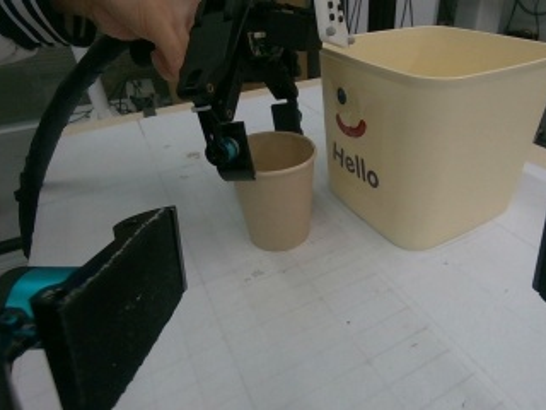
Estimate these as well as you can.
1. Looking at the picture, what's the actual width of the cup?
~0.058 meters.
2. How long is the cup from one end to the other?
~0.101 meters.
3. Estimate the distance from the camera to the cup.
~0.277 meters.
